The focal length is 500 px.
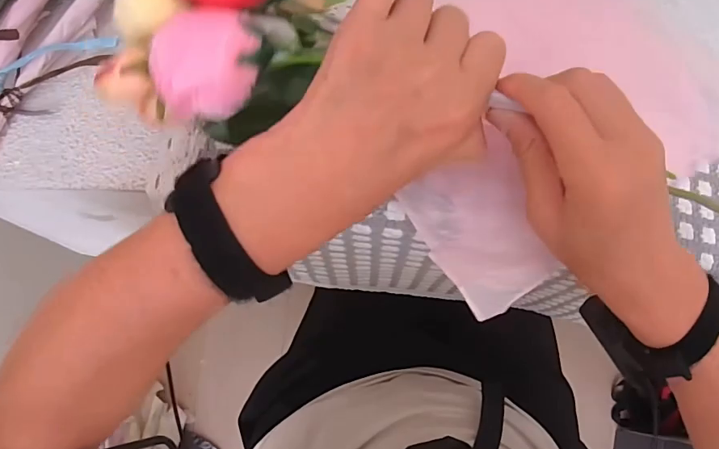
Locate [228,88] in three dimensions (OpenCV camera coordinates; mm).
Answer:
(-63, -67, 228)

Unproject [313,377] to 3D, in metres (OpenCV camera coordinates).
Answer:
(-0.055, 0.175, 0.556)

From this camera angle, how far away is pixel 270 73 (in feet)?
0.837

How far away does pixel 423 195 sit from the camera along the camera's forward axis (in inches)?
12.19

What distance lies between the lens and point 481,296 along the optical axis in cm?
27.7

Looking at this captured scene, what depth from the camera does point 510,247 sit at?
0.296 meters

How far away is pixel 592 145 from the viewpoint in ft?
0.700

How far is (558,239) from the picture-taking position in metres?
0.242

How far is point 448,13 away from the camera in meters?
0.244

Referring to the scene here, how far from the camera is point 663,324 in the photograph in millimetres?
237

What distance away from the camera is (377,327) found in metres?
0.578
